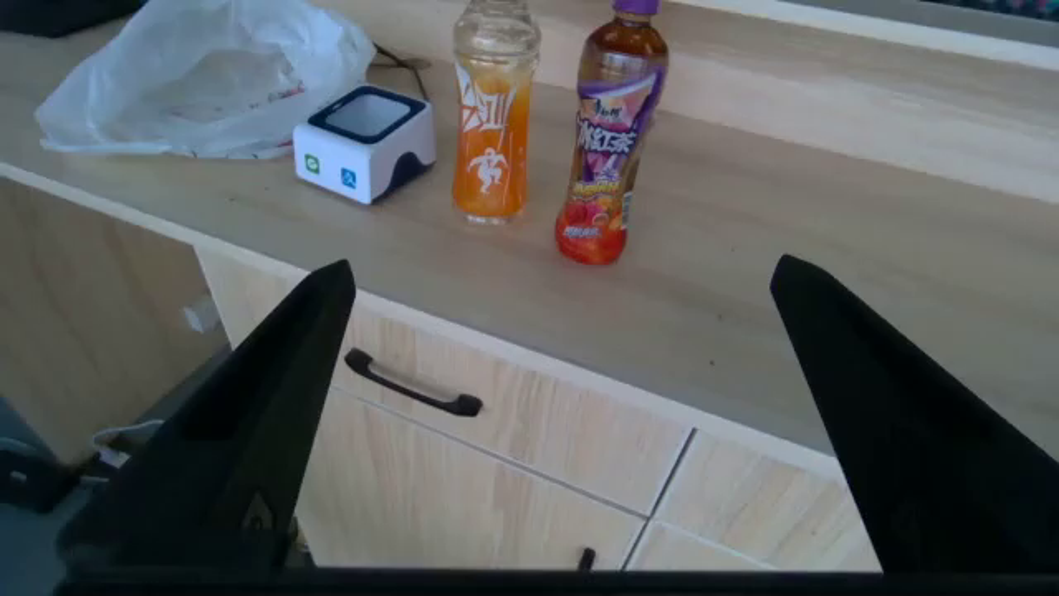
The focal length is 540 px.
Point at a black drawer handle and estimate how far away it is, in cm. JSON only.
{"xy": [465, 406], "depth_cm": 45.5}
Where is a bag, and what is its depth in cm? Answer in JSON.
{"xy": [219, 72], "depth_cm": 71.4}
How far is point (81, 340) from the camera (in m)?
1.203
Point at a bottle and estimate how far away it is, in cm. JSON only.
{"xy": [498, 32], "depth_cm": 38.8}
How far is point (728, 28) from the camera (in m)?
0.649
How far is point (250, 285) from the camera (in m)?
0.486
